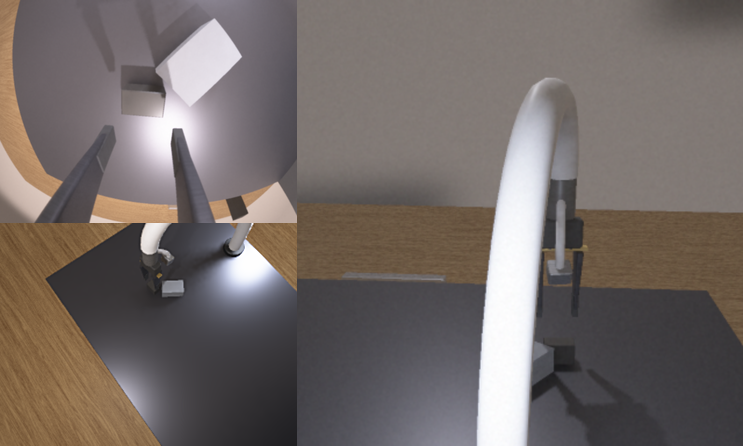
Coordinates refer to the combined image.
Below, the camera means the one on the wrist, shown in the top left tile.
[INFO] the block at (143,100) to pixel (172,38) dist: 8.9 cm
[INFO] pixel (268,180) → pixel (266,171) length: 16.1 cm
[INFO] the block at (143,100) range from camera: 13.8 cm
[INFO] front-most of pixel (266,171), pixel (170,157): Pixel (170,157)
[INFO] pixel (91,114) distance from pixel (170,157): 16.2 cm
